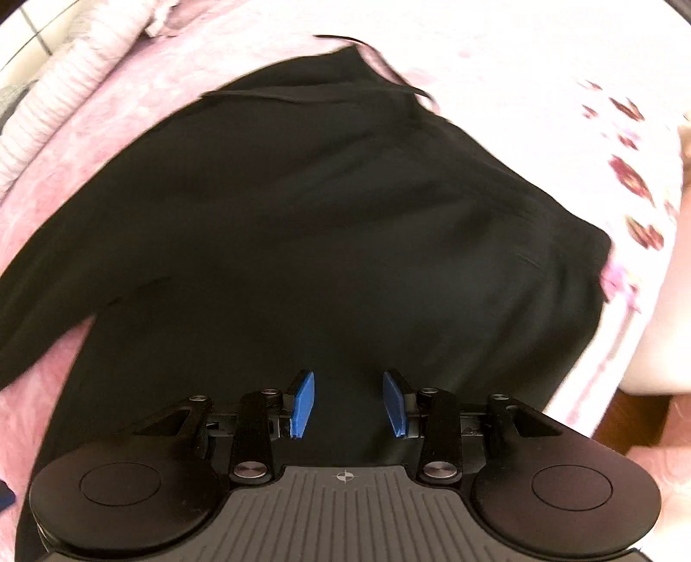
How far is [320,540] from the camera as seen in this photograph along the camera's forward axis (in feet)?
0.132

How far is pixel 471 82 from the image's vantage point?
10.76 inches

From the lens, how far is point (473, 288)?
7.74 inches

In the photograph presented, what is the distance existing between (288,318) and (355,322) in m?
0.043

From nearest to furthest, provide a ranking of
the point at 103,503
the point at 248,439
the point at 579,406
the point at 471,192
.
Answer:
the point at 103,503 → the point at 248,439 → the point at 579,406 → the point at 471,192

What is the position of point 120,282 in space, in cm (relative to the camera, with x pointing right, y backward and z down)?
(-17.9, -21.8, -1.4)

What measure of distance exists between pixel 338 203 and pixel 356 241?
3.2 cm

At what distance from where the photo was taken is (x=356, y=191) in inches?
8.75

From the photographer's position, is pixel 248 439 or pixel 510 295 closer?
pixel 248 439

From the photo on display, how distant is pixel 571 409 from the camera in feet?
0.541

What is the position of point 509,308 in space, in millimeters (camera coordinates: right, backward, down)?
(109, -190, 6)

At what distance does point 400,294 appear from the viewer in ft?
0.653

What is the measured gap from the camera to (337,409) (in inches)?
7.16

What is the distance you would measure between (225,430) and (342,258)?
0.146 m

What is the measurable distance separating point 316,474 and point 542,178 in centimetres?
27.5

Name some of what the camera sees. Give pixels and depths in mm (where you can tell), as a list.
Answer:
- black garment [328, 225]: 218 mm
- striped pale duvet [56, 100]
- thin black drawstring [345, 38]: 330 mm
- pink rose-patterned bedspread [87, 129]

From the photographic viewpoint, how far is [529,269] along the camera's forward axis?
19.6cm

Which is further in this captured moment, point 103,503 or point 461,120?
point 461,120
